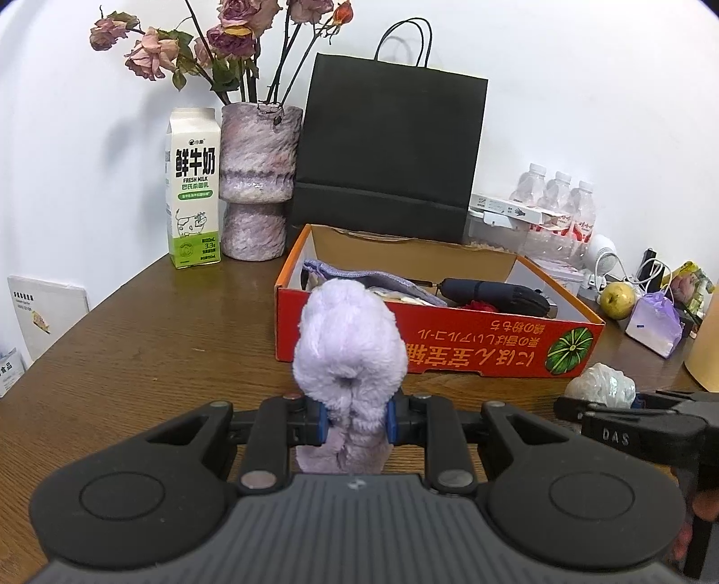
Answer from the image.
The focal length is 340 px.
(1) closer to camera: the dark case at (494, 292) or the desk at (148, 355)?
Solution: the desk
